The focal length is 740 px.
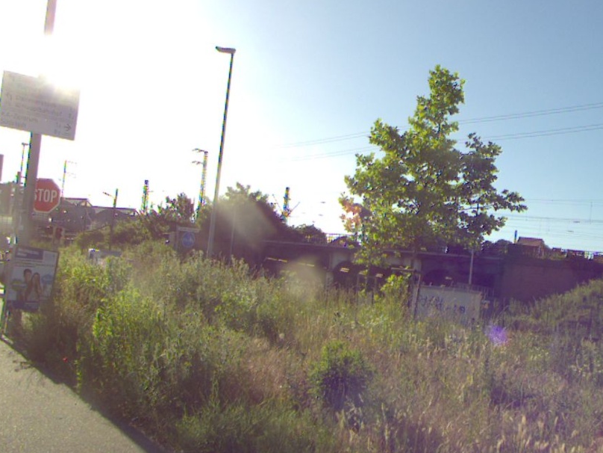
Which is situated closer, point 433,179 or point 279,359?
point 279,359

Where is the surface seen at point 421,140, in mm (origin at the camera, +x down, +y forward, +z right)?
(-1973, 17598, 2891)

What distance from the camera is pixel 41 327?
8987mm

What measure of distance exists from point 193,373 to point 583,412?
330 centimetres

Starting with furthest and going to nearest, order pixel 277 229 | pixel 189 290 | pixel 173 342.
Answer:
pixel 277 229, pixel 189 290, pixel 173 342

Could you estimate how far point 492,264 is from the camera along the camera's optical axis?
5289cm

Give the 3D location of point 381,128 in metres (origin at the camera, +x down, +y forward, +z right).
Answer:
(-2.34, 18.56, 2.05)

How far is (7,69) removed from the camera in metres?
10.8

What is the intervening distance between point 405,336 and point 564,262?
141 feet

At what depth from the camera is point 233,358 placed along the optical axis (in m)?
6.26

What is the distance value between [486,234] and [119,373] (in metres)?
11.2

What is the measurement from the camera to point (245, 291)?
11.6 m

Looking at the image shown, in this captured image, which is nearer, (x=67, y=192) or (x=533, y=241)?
(x=67, y=192)

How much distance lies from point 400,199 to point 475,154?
205 cm

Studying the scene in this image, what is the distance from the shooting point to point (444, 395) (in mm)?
7229

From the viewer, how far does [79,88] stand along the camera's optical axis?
440 inches

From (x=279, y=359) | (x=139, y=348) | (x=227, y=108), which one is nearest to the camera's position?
(x=139, y=348)

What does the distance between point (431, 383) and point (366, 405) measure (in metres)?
1.32

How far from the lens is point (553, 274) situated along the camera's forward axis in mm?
49779

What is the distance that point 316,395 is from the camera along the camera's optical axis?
6015mm

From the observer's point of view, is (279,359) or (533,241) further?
(533,241)

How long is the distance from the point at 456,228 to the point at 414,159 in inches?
92.4

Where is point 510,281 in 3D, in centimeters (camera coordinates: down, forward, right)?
(372, 5122, 1497)
